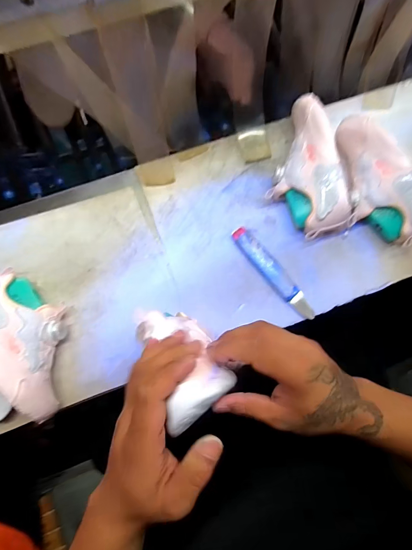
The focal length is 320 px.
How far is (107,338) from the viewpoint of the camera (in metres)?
0.460

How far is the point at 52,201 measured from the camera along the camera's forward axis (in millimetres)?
529

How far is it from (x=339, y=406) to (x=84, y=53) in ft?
1.332

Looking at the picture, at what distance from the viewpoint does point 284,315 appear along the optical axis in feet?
1.460

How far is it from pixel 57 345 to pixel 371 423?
394 mm

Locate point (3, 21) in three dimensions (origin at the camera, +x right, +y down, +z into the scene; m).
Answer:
(-0.161, -0.201, 0.323)

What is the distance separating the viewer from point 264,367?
0.259 metres

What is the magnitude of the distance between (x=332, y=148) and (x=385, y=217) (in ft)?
0.387

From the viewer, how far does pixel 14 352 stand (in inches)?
15.70

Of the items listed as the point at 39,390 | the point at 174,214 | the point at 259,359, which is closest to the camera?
the point at 259,359

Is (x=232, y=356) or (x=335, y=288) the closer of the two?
(x=232, y=356)

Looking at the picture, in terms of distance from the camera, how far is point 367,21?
1.416 ft

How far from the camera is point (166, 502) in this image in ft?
0.751

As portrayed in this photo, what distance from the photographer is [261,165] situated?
0.507m

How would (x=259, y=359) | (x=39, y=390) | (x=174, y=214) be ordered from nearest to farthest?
(x=259, y=359) < (x=39, y=390) < (x=174, y=214)

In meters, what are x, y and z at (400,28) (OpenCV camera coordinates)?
(0.264, -0.322, 0.456)

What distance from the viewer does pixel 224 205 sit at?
1.618 ft

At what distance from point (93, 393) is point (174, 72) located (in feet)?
1.336

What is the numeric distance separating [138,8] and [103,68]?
0.065 m

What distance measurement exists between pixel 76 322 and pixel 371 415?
1.272ft

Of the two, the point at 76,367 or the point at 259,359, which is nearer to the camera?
the point at 259,359

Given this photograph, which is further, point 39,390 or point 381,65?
point 381,65

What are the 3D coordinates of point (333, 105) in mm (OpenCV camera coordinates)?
(208, -263, 540)
